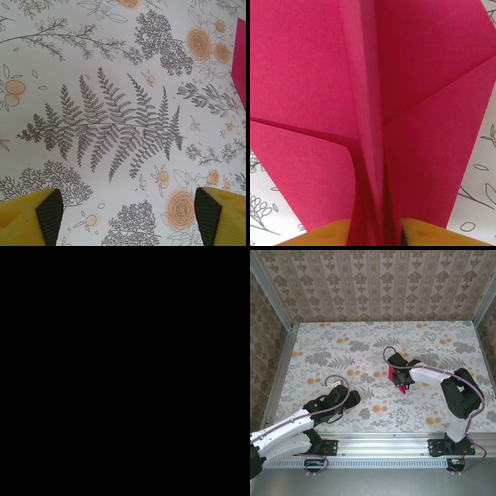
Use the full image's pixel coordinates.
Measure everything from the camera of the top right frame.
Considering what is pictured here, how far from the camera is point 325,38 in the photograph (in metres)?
0.103

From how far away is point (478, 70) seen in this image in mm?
104

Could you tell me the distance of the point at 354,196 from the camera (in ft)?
0.346

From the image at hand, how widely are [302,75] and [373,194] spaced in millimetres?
52

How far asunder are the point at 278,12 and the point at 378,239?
9.1cm

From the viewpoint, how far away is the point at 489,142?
11.3 centimetres

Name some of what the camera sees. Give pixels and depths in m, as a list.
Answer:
- paper plane [371, 85]: 0.100 m

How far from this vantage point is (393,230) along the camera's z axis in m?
0.090

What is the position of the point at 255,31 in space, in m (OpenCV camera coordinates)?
(-0.045, -0.035, 0.104)

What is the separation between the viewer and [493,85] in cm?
10.8

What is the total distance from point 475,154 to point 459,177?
0.012 m

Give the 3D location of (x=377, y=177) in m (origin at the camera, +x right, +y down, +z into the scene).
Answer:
(0.002, 0.019, 0.098)

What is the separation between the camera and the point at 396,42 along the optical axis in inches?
4.08

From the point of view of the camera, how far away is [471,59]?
10.4 centimetres

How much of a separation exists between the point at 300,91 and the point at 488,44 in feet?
0.243
